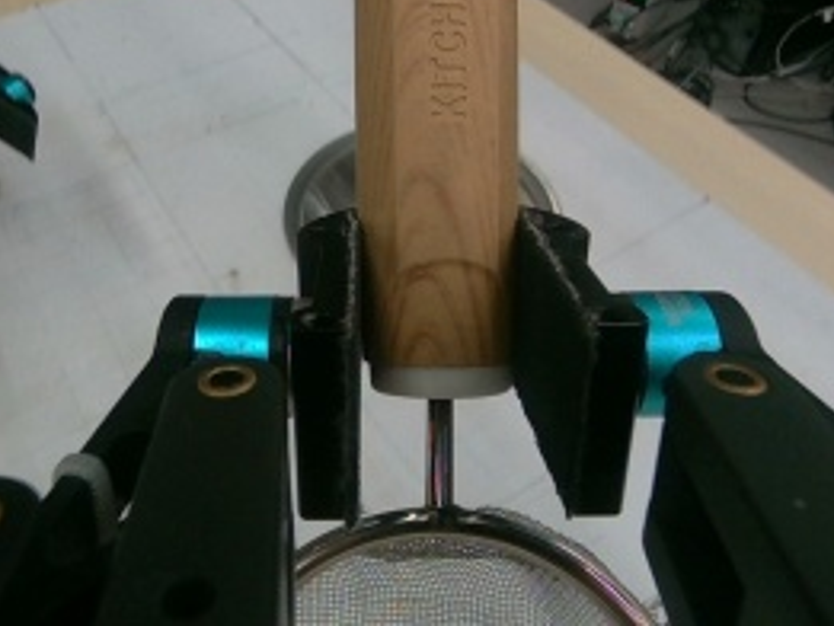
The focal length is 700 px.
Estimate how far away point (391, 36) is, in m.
0.10
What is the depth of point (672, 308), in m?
0.08
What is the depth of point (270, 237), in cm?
36.2
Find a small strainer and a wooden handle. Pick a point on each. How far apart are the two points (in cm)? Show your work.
Small strainer: pixel (442, 563), depth ≈ 8.5 cm
Wooden handle: pixel (436, 55), depth ≈ 9.7 cm
Difference in the image plane ≈ 6.6 cm
Depth difference = 9.7 − 8.5 = 1.2 cm
Total distance = √(difference in the image plane² + depth difference²) = √(6.6² + 1.2²) = 6.7 cm
